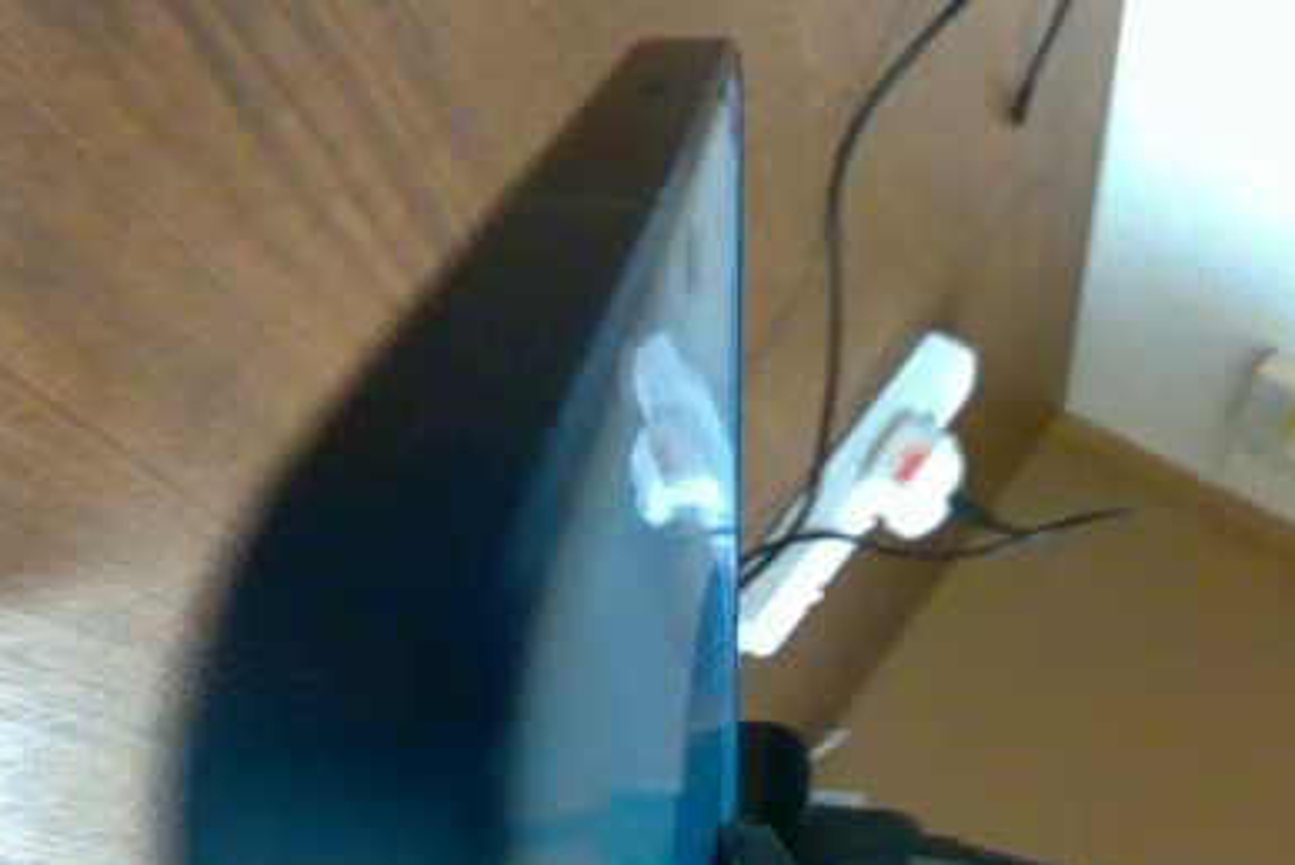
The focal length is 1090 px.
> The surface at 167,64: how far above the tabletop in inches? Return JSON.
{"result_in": 0}
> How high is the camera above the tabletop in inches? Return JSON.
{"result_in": 8}
